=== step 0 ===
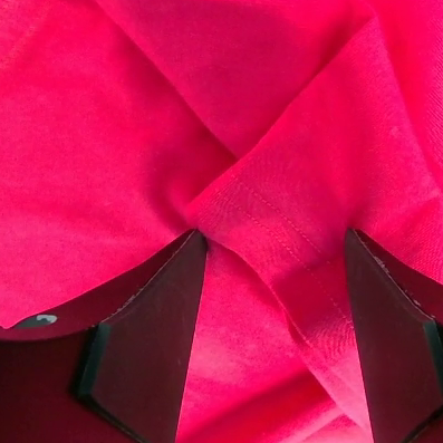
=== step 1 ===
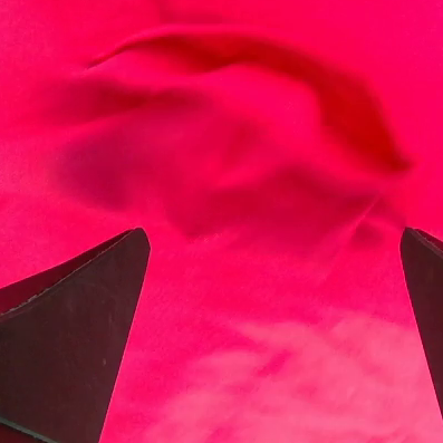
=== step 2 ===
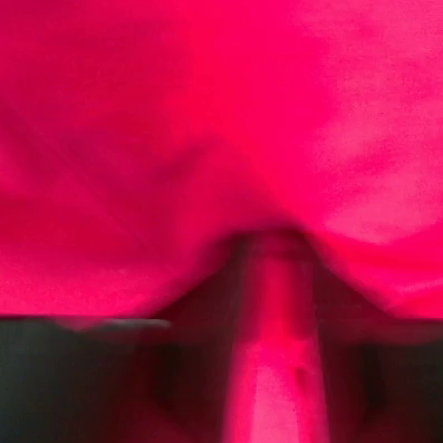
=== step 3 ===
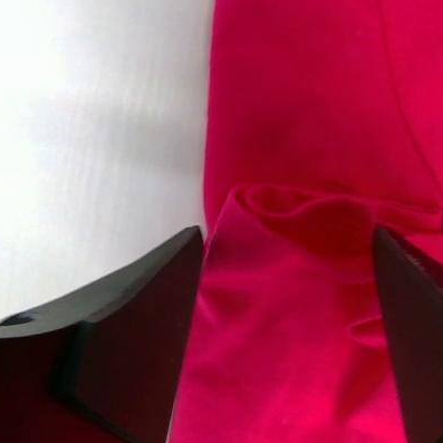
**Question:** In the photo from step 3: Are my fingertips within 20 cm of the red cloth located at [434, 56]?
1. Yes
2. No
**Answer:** 1. Yes

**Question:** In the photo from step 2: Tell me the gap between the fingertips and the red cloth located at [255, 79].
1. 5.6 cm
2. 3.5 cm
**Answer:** 1. 5.6 cm

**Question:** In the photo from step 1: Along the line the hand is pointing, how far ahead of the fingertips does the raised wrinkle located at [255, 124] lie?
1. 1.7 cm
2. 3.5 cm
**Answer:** 2. 3.5 cm

